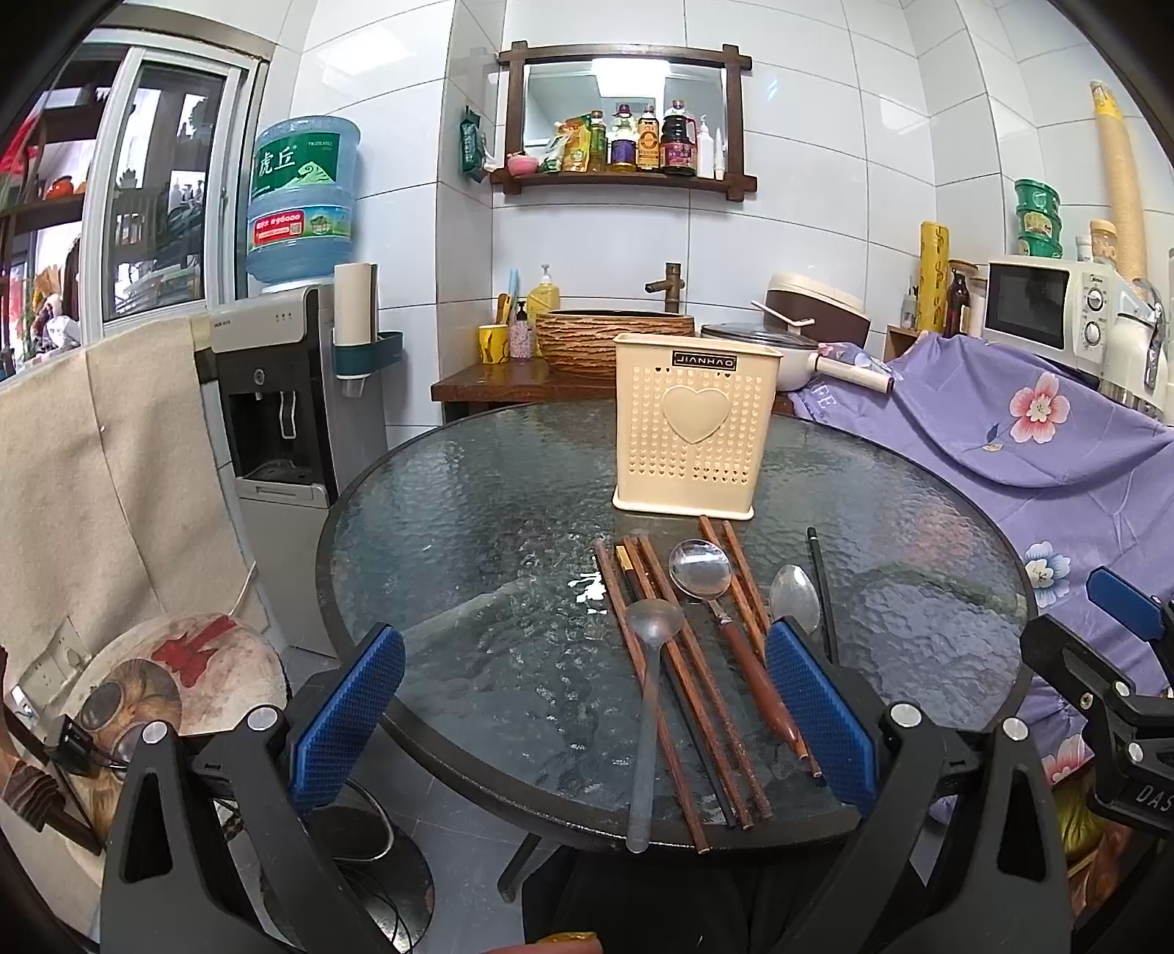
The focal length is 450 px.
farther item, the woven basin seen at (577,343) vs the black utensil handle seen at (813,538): woven basin
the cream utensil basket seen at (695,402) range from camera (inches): 14.2
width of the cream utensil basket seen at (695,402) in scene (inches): 5.1
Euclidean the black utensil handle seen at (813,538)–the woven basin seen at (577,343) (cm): 70.5
